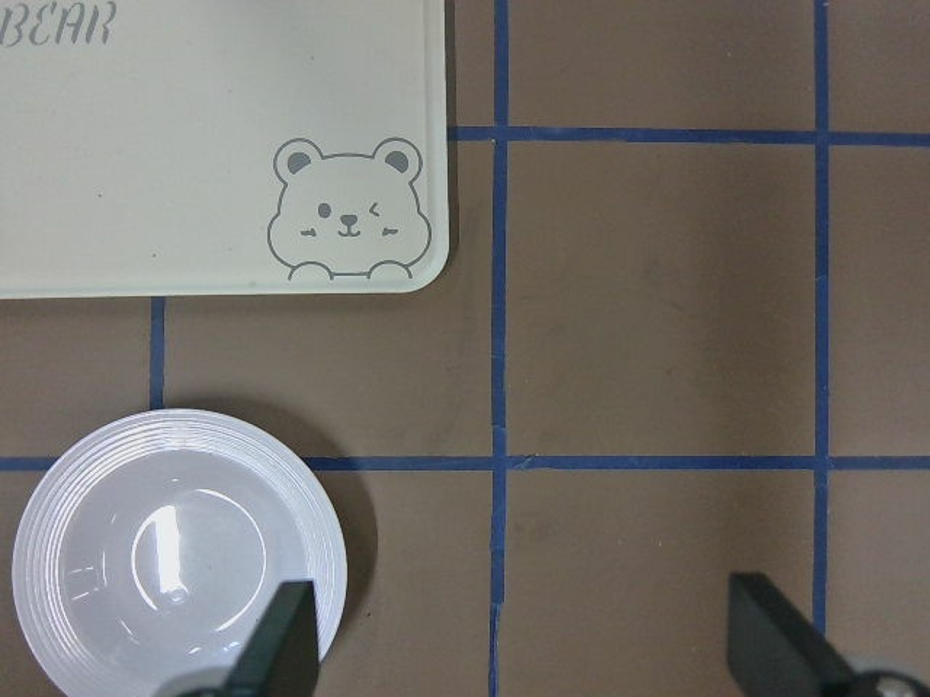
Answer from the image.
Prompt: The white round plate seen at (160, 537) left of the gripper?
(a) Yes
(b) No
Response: (a)

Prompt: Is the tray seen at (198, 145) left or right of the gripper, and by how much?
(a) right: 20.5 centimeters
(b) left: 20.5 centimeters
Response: (b)

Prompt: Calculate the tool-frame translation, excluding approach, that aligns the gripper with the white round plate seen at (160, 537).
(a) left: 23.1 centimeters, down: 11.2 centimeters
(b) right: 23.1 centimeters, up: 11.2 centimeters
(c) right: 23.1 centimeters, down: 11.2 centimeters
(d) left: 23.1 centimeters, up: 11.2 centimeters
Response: (a)

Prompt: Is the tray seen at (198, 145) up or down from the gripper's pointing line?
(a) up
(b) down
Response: (a)

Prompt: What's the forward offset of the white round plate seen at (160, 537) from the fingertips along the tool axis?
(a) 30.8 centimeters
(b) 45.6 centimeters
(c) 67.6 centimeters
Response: (a)

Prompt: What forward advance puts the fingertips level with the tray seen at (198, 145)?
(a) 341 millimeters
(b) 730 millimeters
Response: (a)

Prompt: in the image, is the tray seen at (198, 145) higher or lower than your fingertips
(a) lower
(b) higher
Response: (b)

